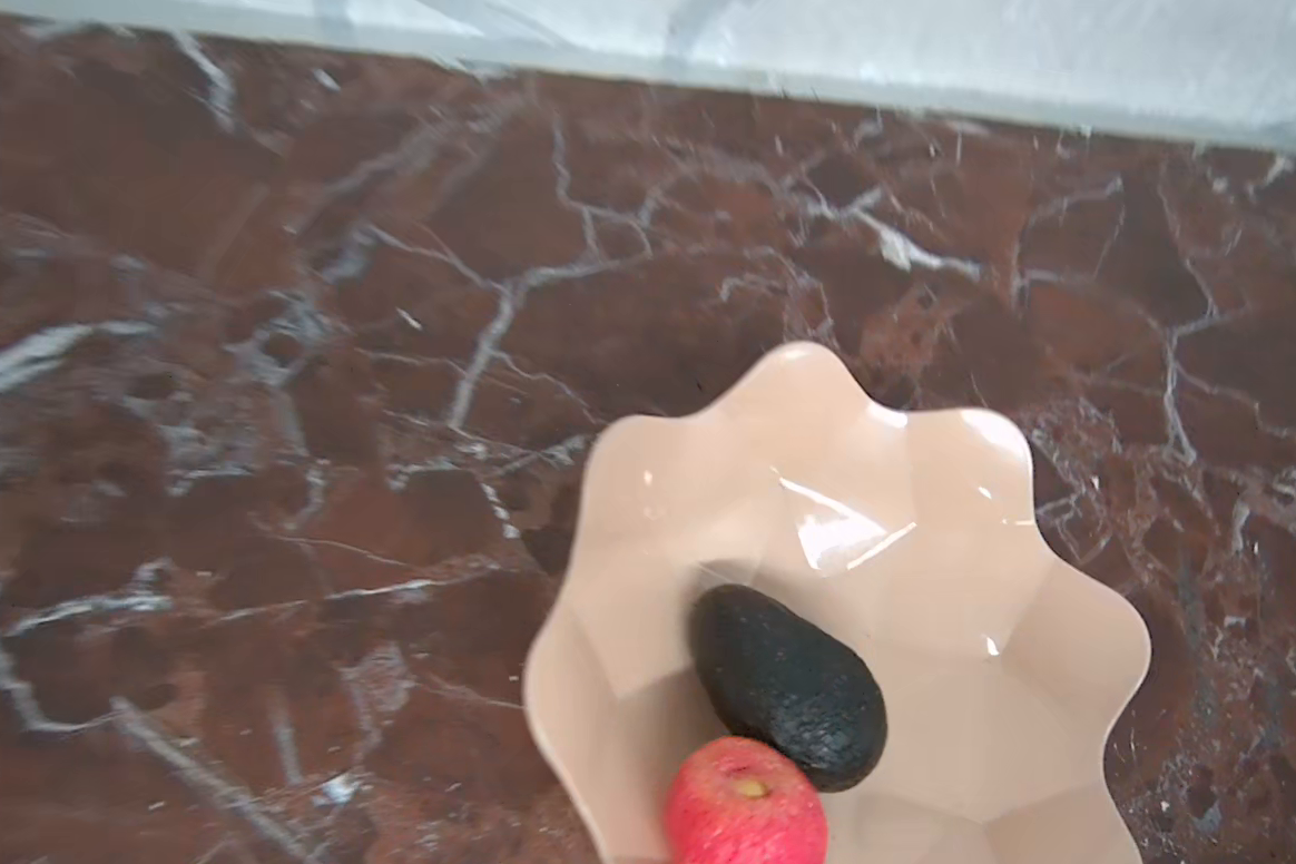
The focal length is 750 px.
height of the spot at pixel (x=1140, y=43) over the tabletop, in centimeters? 2.9
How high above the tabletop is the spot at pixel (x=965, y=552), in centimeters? 3.5
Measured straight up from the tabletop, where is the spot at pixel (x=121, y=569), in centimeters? 0.0
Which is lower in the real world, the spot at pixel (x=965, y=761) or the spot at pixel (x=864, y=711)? spot at pixel (x=965, y=761)
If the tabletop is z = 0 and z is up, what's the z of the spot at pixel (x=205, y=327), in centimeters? 0.0
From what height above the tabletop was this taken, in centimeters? 33.0
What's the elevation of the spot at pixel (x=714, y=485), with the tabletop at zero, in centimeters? 3.4
